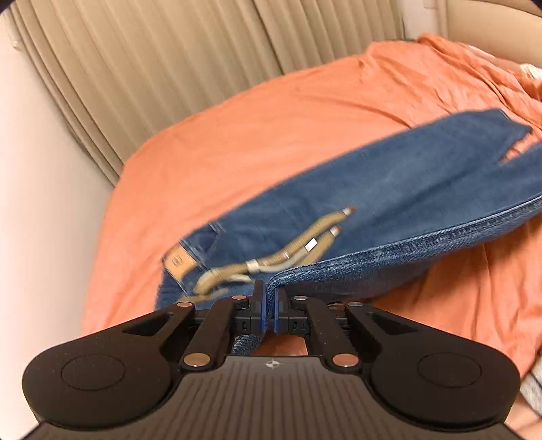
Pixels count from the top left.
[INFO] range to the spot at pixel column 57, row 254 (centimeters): 77
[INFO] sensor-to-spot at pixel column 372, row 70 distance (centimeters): 74
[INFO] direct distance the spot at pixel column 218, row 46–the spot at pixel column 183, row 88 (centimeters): 33
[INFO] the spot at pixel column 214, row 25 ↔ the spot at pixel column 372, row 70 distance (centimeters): 98
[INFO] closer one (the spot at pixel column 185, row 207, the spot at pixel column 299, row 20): spot at pixel column 185, row 207
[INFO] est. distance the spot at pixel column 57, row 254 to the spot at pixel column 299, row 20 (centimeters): 180
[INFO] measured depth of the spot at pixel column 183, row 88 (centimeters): 127
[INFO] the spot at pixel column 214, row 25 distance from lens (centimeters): 108
